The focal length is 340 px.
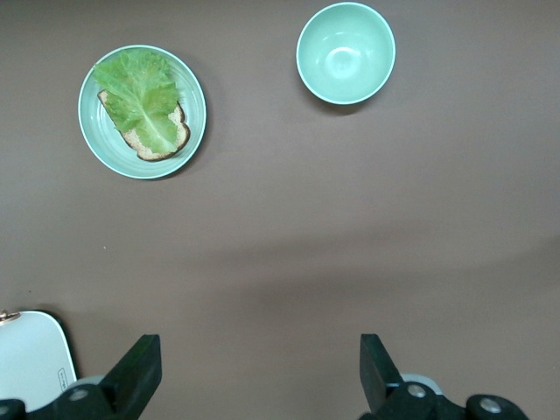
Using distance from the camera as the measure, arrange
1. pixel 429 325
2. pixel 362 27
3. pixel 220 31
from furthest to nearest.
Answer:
pixel 429 325 > pixel 220 31 > pixel 362 27

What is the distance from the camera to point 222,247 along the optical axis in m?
0.560

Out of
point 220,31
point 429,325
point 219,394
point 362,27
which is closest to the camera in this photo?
point 362,27

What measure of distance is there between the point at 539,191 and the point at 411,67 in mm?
276

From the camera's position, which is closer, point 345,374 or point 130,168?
point 130,168

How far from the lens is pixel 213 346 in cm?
58.3

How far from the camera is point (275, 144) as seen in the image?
0.534 metres

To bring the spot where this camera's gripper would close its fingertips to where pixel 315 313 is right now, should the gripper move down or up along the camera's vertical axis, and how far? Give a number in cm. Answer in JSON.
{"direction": "down", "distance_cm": 10.4}

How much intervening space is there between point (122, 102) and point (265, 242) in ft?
1.007

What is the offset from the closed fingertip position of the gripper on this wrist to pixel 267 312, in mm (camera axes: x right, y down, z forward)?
(-16, 104, 406)

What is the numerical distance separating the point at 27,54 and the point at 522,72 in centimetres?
76.5

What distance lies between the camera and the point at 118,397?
4.48 inches

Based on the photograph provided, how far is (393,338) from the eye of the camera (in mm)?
564

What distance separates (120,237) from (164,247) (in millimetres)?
76

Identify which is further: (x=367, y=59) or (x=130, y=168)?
(x=130, y=168)

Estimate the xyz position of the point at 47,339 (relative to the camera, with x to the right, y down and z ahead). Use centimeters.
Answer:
(-38.5, 20.5, 55.0)

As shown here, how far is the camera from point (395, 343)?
56.5 cm

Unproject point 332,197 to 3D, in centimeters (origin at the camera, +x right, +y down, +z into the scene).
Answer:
(8.0, -2.6, 54.0)

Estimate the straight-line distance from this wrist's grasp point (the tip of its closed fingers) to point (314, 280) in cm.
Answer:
40.2

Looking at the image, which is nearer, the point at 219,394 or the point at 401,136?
the point at 401,136

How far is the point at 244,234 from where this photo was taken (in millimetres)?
555

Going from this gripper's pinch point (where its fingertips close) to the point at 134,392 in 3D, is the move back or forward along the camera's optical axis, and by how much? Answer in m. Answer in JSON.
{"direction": "back", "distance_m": 0.041}

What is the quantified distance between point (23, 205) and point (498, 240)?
2.574ft

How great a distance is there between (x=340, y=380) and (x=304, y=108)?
457 millimetres

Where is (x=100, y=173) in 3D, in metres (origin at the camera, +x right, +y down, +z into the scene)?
(-0.300, -0.066, 0.555)

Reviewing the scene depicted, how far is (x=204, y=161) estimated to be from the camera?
54.3cm

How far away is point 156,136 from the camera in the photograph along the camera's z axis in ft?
1.597
